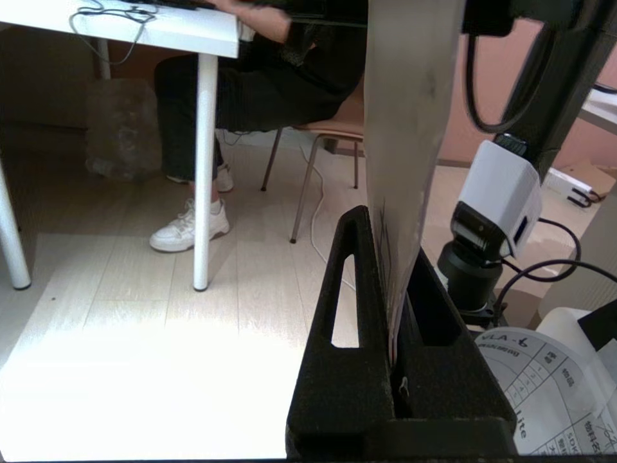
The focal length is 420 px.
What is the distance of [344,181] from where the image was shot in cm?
210.8

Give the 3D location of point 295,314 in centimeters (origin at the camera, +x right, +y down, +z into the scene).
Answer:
(-3.7, 25.9, 129.2)

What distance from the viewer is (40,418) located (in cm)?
90.0

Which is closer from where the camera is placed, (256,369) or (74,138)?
(256,369)

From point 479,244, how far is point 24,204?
5.107 feet

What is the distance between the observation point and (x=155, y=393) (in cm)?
99.5

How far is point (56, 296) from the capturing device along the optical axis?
1.18m

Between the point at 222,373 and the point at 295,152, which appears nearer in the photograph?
the point at 222,373

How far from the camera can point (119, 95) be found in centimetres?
158.8

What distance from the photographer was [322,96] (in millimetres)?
1217

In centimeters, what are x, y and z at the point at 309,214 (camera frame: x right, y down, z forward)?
(0.7, -6.9, 178.5)

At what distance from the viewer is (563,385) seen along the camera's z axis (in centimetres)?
22.0

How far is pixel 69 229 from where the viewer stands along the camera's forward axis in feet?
4.70

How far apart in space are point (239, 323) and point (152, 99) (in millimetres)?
969

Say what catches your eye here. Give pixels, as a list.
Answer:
- card (405, 128)

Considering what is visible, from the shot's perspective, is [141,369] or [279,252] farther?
[279,252]

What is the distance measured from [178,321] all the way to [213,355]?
0.506ft

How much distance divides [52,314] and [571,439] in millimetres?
1232
